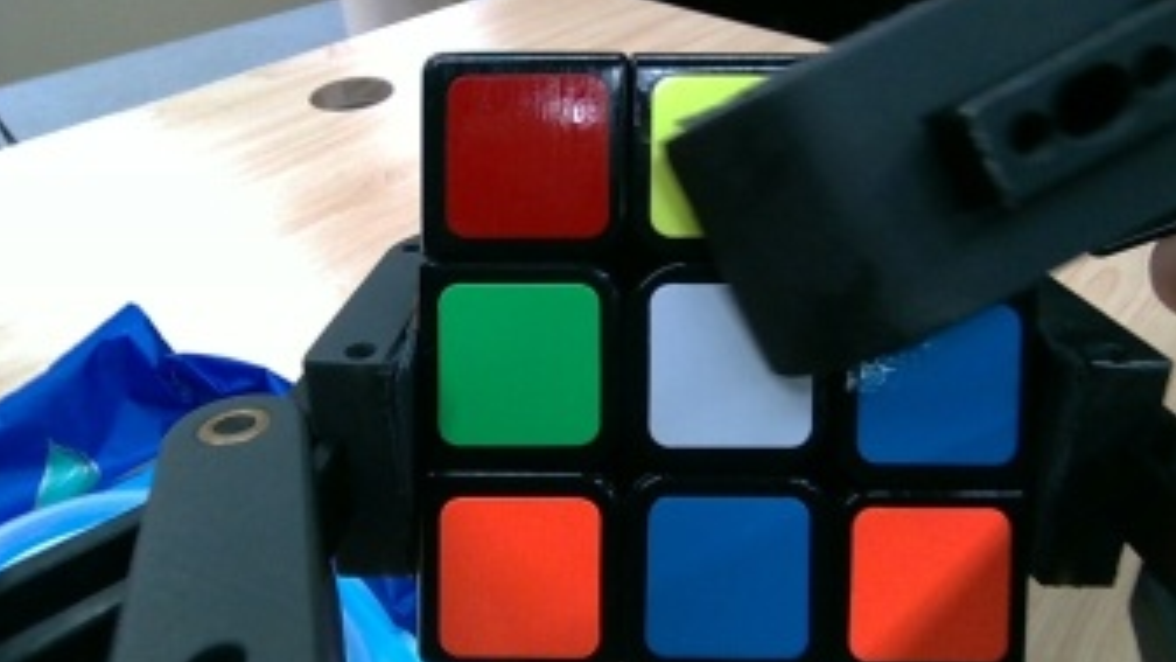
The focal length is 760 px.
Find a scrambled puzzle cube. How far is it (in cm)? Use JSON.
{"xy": [715, 373], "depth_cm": 7.2}
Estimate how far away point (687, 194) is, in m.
0.07
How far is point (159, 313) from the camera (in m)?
0.29
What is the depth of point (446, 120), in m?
0.07
